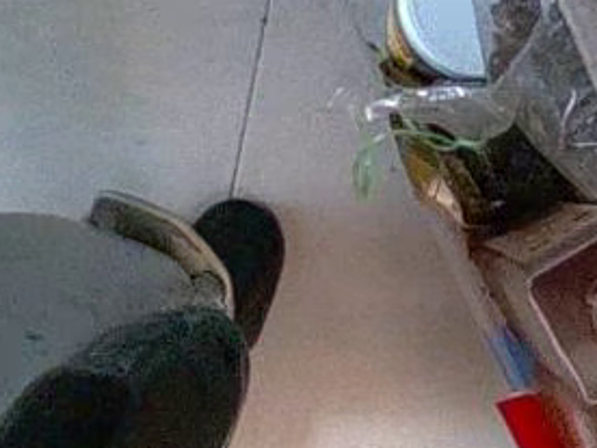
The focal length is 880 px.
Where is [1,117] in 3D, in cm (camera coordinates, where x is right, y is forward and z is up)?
(-19.4, 62.4, 7.0)

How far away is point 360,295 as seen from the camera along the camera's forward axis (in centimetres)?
63.2

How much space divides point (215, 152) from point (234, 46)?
0.242ft

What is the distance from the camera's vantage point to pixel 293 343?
0.636m

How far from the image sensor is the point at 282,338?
636 millimetres

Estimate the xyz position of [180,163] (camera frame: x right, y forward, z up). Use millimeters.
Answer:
(-79, 627, 41)

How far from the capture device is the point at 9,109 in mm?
623

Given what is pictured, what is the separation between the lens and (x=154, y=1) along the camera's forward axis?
0.616m

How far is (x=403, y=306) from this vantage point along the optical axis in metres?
0.632

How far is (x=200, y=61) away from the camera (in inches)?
24.41

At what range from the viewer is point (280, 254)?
0.624m

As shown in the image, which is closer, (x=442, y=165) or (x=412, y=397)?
(x=442, y=165)

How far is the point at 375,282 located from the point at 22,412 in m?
0.563

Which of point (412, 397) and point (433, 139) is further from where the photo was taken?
point (412, 397)

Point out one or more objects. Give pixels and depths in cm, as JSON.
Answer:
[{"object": "floor", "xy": [3, 33], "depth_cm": 61.8}]

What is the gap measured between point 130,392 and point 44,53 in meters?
0.577

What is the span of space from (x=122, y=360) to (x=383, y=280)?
1.825ft
